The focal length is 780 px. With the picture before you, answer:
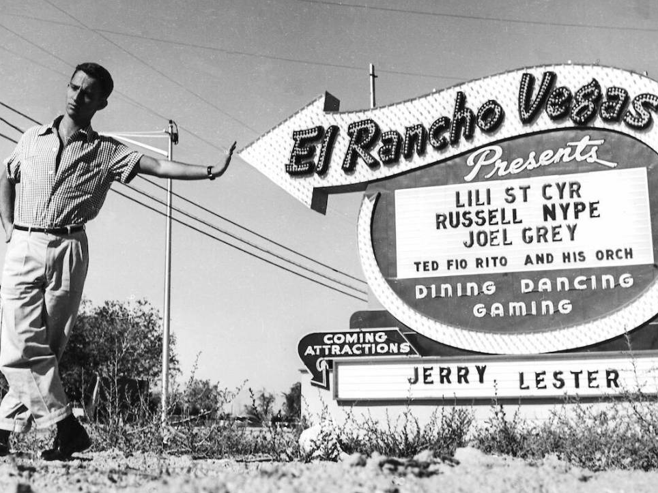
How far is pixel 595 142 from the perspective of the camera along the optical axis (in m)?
8.55

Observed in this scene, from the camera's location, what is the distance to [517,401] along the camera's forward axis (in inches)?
325

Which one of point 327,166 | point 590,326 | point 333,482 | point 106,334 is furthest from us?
point 106,334

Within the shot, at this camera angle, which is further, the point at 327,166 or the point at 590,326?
the point at 327,166

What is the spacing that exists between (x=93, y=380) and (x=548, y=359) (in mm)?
34322

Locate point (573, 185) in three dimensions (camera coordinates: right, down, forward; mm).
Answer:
(2692, -669, 8490)

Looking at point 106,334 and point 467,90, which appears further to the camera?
point 106,334

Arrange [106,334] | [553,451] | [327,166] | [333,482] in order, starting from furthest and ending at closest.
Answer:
[106,334]
[327,166]
[553,451]
[333,482]

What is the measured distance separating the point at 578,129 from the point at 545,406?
10.1ft

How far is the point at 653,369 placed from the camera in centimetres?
732

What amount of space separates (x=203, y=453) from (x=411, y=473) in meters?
3.02

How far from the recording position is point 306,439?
615cm

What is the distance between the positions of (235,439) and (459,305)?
3420mm

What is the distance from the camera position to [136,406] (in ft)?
22.8

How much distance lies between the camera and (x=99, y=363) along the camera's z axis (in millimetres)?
37419

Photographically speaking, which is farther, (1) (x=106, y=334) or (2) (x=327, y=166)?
(1) (x=106, y=334)

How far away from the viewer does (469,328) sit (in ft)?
28.0

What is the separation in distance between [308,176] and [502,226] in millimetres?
2561

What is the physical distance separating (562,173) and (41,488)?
6.91 m

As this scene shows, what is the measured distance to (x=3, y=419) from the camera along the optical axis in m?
4.55

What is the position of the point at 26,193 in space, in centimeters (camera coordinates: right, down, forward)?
(-185, -32, 480)

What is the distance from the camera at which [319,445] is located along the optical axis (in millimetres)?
5757

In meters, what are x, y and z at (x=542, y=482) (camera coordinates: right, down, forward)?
(0.89, 0.98, 3.20)
